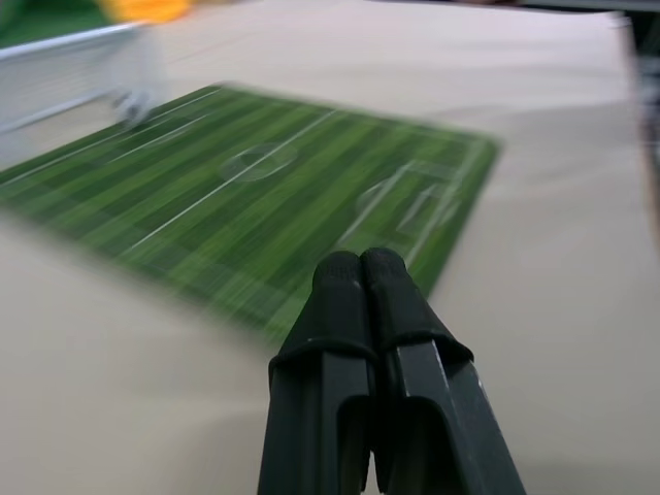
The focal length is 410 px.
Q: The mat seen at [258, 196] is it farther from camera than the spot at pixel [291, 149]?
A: No.
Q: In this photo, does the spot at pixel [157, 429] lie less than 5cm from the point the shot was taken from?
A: No.
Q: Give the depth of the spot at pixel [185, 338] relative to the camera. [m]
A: I'd estimate 0.141m.
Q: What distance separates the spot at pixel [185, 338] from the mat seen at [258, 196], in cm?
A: Looks like 9.5cm.
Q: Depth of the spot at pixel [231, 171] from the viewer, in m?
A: Estimated at 0.237m.
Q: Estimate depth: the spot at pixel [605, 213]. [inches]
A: It's 7.7in away.
